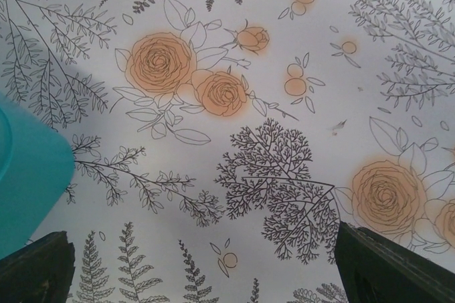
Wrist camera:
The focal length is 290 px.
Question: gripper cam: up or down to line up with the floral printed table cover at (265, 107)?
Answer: Up.

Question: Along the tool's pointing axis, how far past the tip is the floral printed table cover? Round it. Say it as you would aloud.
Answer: Nine centimetres.

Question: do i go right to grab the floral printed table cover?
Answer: Yes.

